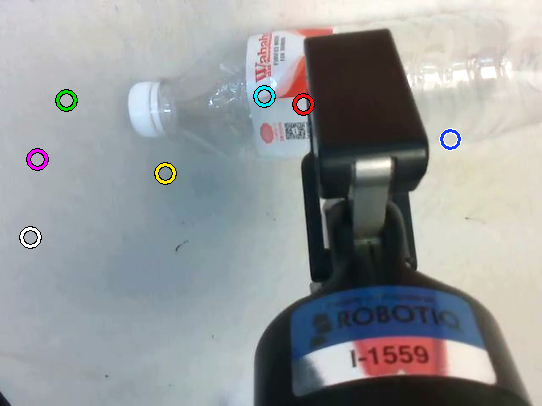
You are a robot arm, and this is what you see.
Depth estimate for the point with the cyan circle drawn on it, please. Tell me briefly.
26.6 centimeters, roughly.

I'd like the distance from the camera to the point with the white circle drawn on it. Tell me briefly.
40.3 centimeters from the camera.

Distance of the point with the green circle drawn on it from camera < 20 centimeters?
no

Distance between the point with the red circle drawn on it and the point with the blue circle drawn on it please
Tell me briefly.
roughly 8.4 centimeters

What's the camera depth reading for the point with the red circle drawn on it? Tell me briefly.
Maybe 26.7 centimeters.

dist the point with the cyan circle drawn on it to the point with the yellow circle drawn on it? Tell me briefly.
Close to 12.7 centimeters.

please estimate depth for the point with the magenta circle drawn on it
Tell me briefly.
35.5 centimeters.

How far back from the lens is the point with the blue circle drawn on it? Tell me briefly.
Maybe 28.2 centimeters.

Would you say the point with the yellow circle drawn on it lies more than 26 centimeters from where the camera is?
yes

